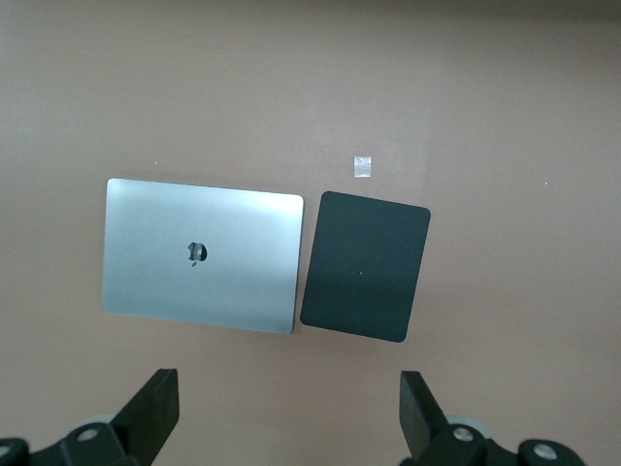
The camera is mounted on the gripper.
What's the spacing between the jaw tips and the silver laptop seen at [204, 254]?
43.2 centimetres

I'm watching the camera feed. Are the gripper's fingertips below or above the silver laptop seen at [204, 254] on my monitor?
below

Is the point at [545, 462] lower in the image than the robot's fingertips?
yes

